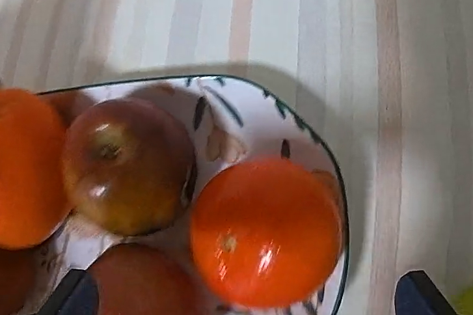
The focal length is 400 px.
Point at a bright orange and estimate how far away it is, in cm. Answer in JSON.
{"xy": [266, 232], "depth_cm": 14.7}
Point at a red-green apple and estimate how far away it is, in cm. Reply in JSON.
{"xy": [128, 172], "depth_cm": 16.1}
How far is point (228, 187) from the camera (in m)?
0.157
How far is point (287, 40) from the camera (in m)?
0.221
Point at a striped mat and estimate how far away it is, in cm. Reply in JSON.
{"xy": [444, 87], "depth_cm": 20.0}
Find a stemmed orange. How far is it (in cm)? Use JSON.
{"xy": [8, 172], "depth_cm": 16.5}
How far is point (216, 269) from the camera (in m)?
0.156
